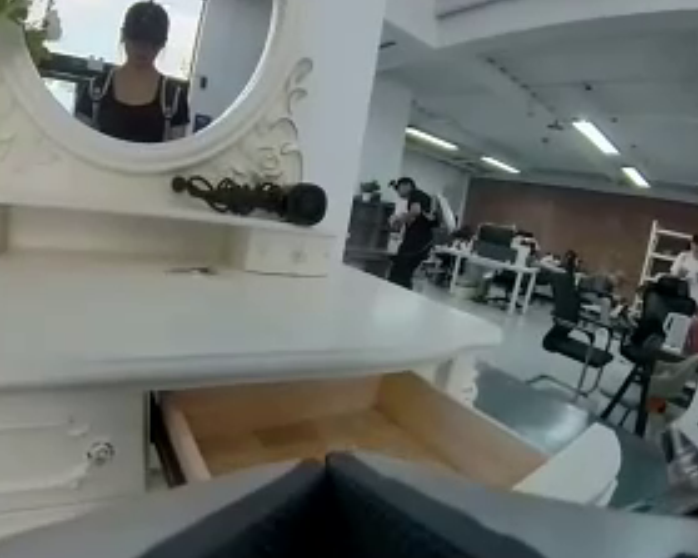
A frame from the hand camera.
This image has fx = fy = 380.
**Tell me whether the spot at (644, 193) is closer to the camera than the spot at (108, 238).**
No

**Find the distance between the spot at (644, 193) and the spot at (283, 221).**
6133 mm

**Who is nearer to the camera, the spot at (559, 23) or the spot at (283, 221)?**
The spot at (283, 221)

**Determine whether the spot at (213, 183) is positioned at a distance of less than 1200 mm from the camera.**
Yes

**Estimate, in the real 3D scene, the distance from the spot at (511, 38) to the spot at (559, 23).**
453 mm

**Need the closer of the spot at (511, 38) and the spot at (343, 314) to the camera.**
The spot at (343, 314)

